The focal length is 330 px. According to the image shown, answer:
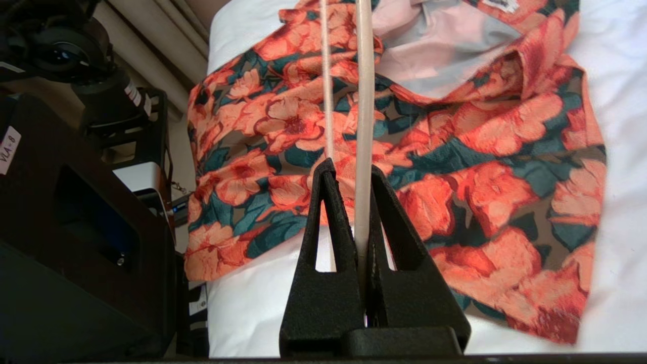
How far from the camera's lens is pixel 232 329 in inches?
14.18

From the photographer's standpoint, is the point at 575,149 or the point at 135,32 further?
the point at 135,32

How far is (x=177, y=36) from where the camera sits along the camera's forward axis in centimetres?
134.3

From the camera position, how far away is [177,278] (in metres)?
0.455

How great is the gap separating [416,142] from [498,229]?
13.3 centimetres

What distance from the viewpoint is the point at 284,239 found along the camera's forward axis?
36.4 centimetres

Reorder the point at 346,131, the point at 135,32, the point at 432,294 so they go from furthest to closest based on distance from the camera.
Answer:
the point at 135,32, the point at 346,131, the point at 432,294

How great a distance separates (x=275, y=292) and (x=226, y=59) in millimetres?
490

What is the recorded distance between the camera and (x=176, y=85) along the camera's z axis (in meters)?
1.489

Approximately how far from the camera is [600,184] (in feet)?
0.892

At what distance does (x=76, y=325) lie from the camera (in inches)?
12.23

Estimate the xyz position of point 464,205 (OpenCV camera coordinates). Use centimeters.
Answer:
(13.0, 2.0, 30.3)

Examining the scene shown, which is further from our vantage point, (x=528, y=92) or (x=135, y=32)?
(x=135, y=32)

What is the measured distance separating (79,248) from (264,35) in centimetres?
48.0

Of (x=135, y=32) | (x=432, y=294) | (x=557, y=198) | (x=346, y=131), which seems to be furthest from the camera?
(x=135, y=32)

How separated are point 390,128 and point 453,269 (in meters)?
0.183

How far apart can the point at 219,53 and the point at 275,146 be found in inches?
14.21

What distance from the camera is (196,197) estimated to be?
499mm

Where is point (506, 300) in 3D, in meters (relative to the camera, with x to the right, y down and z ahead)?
(0.146, 0.095, 0.261)

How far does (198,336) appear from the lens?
42.5 cm

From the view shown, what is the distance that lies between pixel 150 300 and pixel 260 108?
0.281 metres

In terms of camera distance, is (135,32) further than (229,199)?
Yes

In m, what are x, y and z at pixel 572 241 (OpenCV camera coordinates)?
(0.195, 0.046, 0.254)
